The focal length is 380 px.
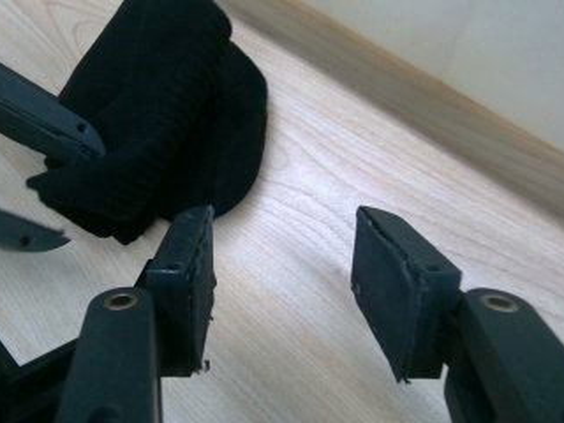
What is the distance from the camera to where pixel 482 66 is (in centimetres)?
13.6

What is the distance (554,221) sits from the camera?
14.3 centimetres

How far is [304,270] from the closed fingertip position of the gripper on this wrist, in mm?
38

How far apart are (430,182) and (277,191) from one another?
5.9cm

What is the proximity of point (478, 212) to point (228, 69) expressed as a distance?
0.388 feet

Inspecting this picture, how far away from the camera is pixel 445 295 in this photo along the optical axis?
0.231 ft

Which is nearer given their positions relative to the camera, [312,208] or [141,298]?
[141,298]

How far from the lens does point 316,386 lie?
0.437 ft

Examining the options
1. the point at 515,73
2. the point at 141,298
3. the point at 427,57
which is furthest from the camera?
the point at 427,57

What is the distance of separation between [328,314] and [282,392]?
1.23 inches

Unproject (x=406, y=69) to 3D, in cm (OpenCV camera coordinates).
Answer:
(5.2, -6.0, 16.6)

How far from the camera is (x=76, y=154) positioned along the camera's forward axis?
4.92 inches

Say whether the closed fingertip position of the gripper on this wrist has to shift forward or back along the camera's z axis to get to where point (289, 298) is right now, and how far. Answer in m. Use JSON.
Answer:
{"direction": "forward", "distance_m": 0.030}

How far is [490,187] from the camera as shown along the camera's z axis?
0.487 feet

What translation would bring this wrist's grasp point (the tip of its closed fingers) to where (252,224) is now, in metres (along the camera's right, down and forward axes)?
(-0.012, -0.001, 0.041)

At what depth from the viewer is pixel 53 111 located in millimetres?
116

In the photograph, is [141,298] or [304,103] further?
[304,103]

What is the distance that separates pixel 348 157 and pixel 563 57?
0.235 feet

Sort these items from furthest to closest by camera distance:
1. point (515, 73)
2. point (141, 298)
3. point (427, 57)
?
point (427, 57)
point (515, 73)
point (141, 298)

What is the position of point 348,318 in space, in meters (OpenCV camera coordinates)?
(0.023, 0.038, 0.139)

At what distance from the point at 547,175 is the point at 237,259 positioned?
0.119m

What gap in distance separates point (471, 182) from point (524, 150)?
0.92 inches

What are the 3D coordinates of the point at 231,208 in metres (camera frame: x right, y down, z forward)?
(-0.021, -0.001, 0.156)

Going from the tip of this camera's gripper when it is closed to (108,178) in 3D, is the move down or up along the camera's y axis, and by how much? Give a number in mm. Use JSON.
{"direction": "up", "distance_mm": 18}

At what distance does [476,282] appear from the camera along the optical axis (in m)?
0.139

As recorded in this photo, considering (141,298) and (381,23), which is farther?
(381,23)

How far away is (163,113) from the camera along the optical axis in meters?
0.139
